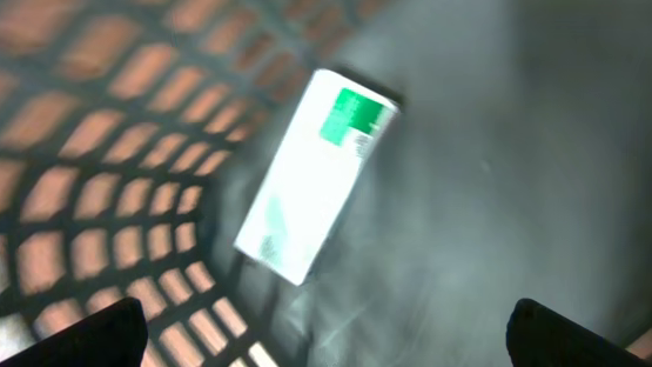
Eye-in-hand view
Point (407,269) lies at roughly 23.8 centimetres from the camera.
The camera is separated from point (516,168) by 22.5 centimetres.
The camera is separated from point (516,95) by 22.7 centimetres.
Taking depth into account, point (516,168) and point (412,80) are 8.2 centimetres apart.
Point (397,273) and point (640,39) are 19.2 centimetres apart.
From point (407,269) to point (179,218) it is 15.0 centimetres.
